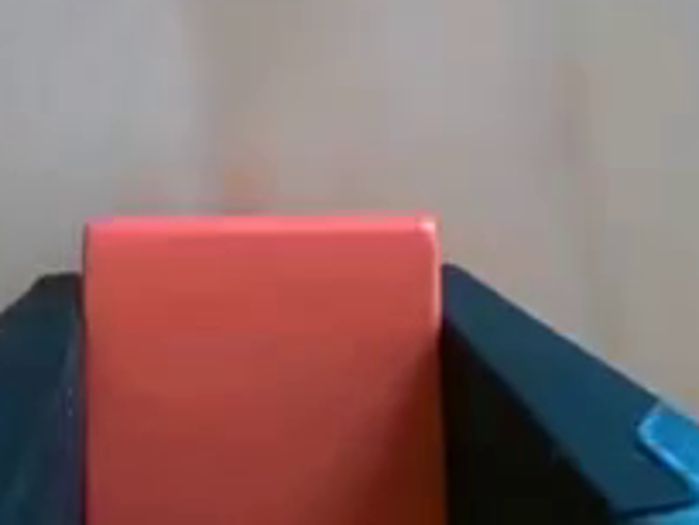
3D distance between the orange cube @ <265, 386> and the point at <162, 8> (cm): 5.9
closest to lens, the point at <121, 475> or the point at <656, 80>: point at <121, 475>
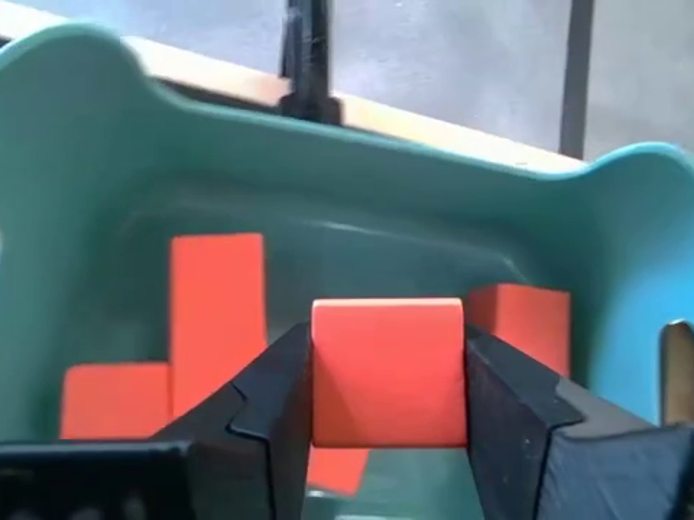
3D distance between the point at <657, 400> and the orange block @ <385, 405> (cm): 11.2
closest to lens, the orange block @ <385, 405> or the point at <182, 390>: orange block @ <385, 405>
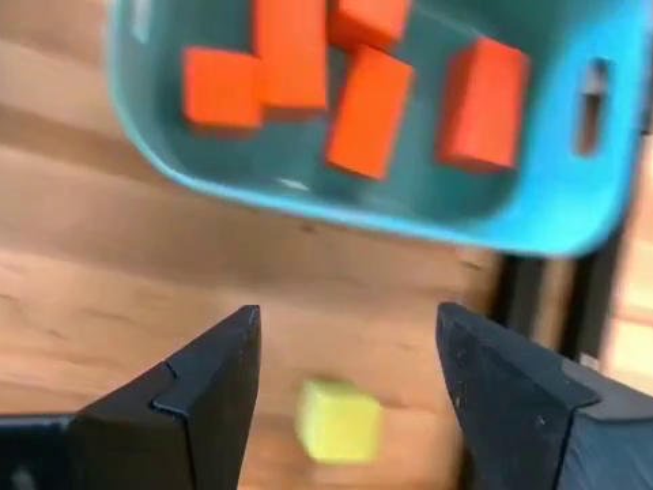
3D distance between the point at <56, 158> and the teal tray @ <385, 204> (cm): 16.6
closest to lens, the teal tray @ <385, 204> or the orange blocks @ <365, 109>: orange blocks
